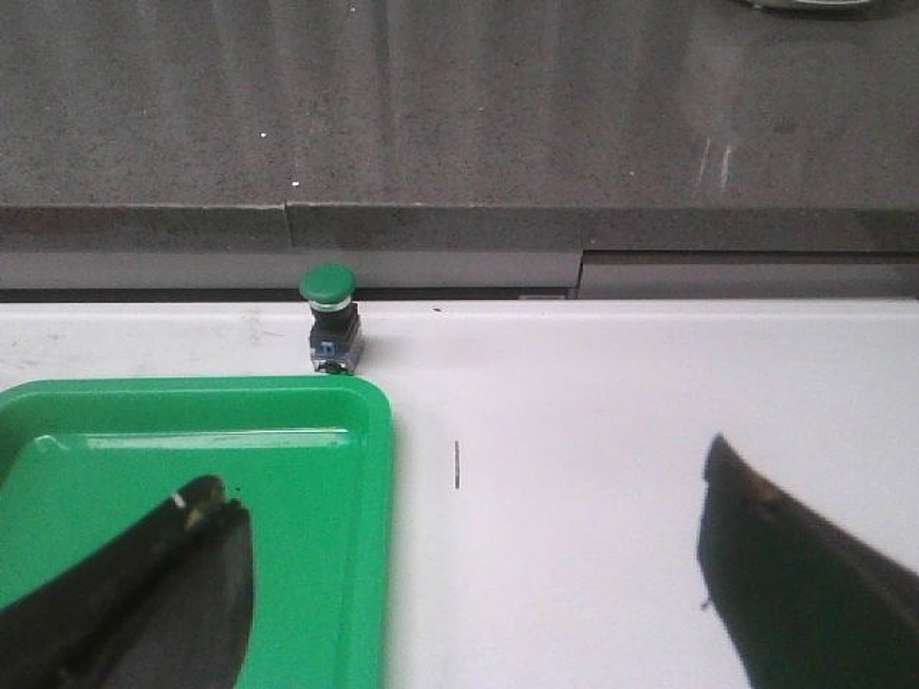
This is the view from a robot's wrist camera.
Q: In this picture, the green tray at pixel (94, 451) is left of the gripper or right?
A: Easy: left.
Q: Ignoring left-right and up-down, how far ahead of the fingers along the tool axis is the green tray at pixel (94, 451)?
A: I'd say 30.4 centimetres.
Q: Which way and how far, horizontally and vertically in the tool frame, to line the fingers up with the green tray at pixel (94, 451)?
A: Move the gripper 23.9 centimetres left and 16.6 centimetres down.
